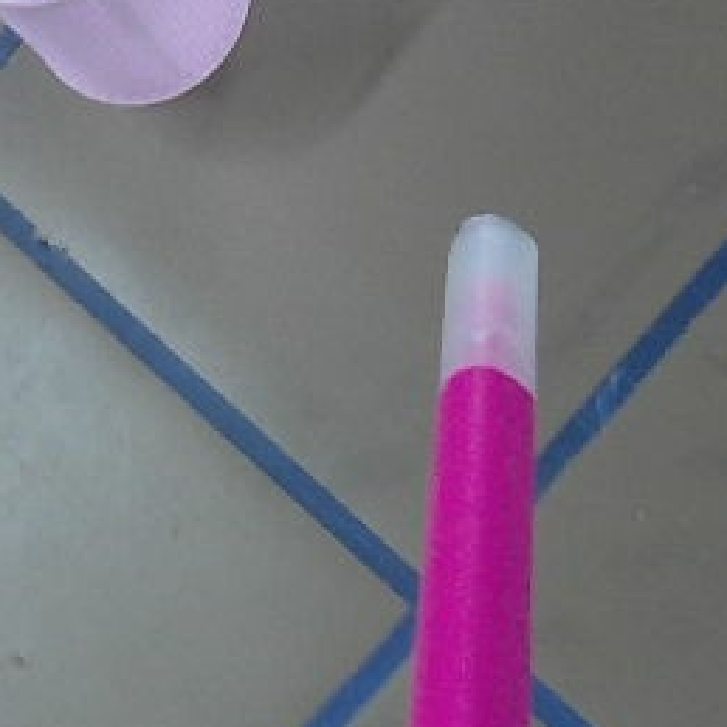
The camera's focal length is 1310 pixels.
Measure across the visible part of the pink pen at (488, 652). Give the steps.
Actual span ≈ 1.5 cm
Edge pixels: (419, 650), (528, 654)
Span in the image = √((528 - 419)² + (654 - 650)²) = 109 px
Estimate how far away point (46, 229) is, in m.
0.47
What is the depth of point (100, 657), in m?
0.45
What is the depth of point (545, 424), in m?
0.43
